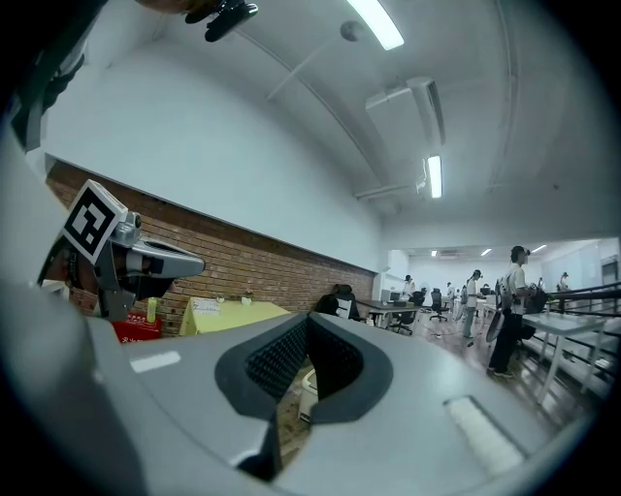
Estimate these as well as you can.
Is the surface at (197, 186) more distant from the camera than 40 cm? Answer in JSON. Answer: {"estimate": true}
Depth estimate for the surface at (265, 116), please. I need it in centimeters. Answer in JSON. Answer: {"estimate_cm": 131.5}
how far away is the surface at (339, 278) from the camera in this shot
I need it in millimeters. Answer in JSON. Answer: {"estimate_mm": 2496}
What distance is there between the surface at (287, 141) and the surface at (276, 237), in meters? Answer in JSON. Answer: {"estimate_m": 1.188}
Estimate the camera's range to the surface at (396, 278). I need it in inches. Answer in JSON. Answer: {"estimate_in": 205.4}
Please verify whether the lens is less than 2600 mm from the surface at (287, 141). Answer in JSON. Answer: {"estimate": true}
